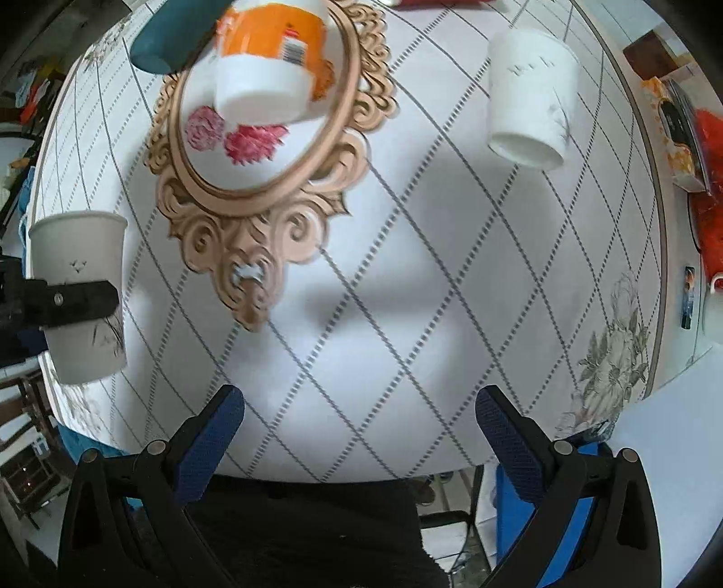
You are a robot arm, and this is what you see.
The estimated depth of the ornate gold-framed tray at [253, 190] from the camera is 19.6 cm.
The estimated depth of the spot at pixel [530, 251] from the camera is 19.6 cm.
The estimated depth of the spot at pixel [300, 475] from the camera is 23.6 cm.
The estimated depth of the spot at pixel [469, 110] from the camera is 17.6 cm.
The estimated depth of the spot at pixel [177, 353] from the camera is 21.8 cm.
